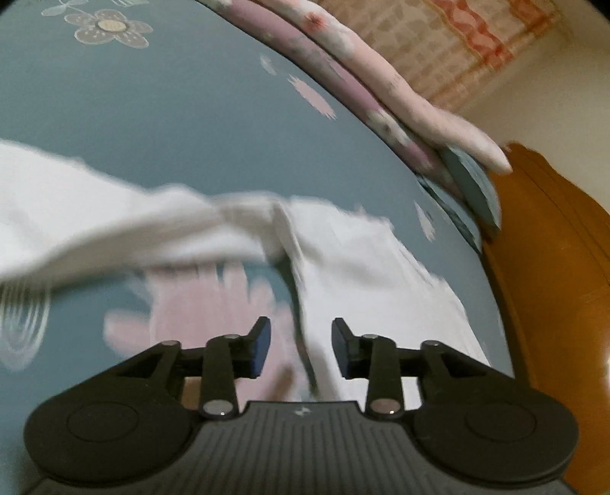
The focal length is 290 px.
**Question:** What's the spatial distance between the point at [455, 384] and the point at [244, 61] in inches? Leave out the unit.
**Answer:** 23

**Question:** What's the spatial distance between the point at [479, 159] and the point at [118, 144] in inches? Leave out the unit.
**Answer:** 41

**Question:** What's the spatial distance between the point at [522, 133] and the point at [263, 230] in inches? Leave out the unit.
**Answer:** 79

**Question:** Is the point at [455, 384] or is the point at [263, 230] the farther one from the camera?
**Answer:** point at [263, 230]

